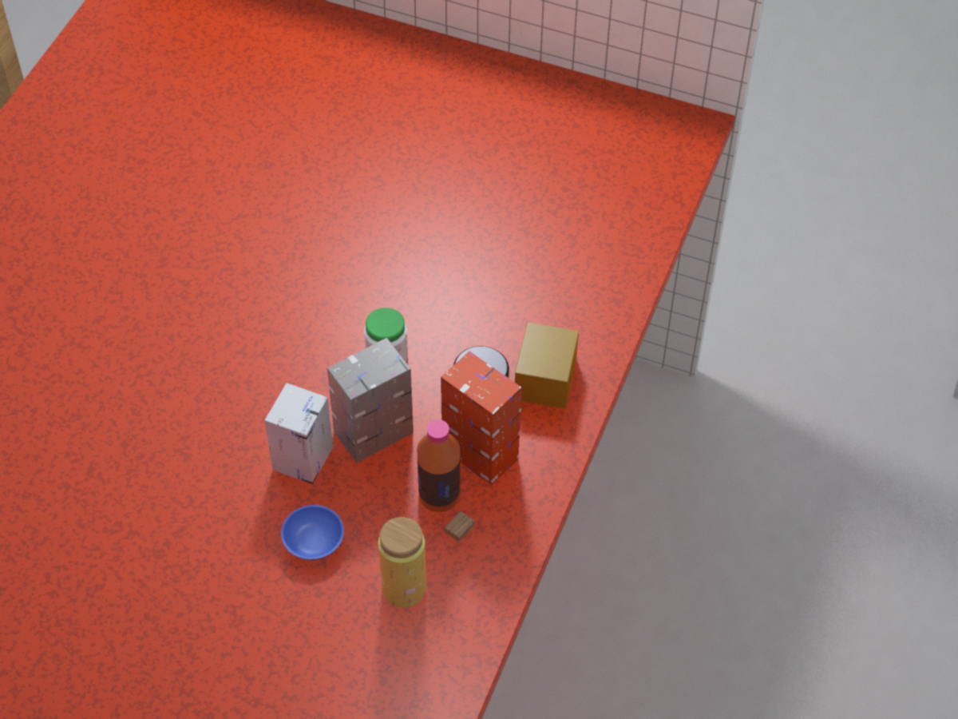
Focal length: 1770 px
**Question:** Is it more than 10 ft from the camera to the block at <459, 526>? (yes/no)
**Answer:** no

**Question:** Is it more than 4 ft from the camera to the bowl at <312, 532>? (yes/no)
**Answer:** yes

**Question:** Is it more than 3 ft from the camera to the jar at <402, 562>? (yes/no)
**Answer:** yes

